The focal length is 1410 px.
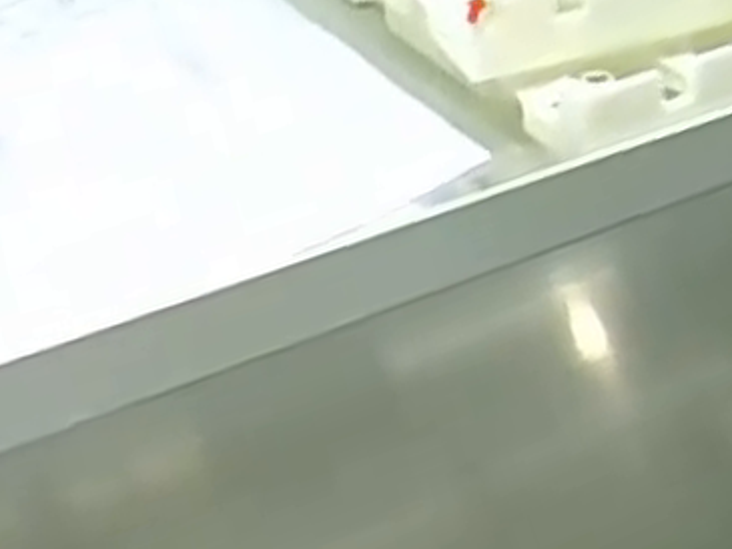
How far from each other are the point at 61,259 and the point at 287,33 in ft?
0.379

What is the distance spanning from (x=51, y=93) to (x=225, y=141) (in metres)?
0.060

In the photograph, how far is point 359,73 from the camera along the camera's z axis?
44.1cm

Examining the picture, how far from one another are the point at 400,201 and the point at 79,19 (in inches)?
5.73

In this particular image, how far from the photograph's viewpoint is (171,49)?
0.458m

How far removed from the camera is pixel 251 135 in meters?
0.425

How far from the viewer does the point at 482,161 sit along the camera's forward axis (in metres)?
0.403

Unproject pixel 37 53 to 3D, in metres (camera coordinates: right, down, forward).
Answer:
(-0.105, -0.071, 0.461)

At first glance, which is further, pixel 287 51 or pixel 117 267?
pixel 287 51

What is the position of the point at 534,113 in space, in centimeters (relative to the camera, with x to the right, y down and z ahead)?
(4.9, -4.7, 40.5)

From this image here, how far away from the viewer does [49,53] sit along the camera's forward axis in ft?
1.514

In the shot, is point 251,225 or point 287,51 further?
point 287,51

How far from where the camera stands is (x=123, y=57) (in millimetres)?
457

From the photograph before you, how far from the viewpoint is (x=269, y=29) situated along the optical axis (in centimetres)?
46.2

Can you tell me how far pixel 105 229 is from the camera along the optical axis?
1.317 feet

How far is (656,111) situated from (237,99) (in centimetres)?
13.0

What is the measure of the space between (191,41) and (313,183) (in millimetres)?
83

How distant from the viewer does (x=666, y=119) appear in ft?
1.284

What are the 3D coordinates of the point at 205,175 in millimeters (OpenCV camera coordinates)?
(-46, -29, 416)

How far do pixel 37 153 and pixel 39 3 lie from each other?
0.085 meters
